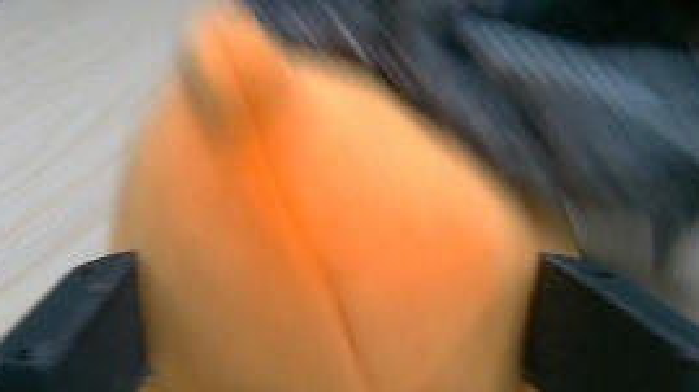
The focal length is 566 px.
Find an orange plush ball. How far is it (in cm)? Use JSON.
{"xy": [321, 327], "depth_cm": 8.1}
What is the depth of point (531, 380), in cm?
9.6
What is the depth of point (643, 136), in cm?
11.8
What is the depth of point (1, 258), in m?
0.25
